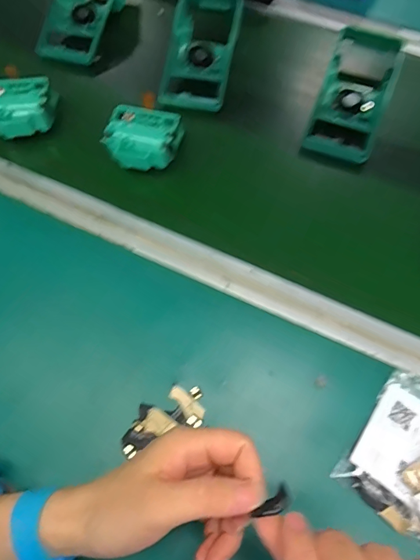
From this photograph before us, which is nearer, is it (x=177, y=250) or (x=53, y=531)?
(x=53, y=531)

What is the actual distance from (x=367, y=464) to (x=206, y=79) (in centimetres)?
46.1

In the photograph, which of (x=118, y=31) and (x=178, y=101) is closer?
(x=178, y=101)

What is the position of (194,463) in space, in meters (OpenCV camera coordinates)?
(-0.010, 0.115, 0.247)

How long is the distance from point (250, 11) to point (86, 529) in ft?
2.079

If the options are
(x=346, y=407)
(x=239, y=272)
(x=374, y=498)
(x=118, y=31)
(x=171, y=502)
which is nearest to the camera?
(x=171, y=502)

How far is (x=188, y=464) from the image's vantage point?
248mm

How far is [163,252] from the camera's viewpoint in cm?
42.0

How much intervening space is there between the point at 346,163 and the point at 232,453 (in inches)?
14.28

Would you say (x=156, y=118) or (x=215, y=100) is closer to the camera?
(x=156, y=118)

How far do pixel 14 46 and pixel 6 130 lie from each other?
1.769 ft

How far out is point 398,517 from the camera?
0.306m

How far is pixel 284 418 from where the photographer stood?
13.83 inches

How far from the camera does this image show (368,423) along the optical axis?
0.341m

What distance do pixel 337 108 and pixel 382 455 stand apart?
0.382 m

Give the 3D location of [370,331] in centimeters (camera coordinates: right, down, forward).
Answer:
(15.3, 4.9, 37.7)

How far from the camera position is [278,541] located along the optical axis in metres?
0.211

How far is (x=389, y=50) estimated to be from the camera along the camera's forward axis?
49.3cm

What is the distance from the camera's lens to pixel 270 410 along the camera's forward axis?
14.01 inches

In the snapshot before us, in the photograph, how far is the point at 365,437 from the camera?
1.098 ft

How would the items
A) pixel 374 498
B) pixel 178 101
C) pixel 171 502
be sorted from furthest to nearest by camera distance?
pixel 178 101
pixel 374 498
pixel 171 502

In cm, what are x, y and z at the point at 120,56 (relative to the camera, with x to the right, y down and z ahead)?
(-12.8, -31.9, 56.3)

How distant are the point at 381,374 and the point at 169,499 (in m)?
0.229
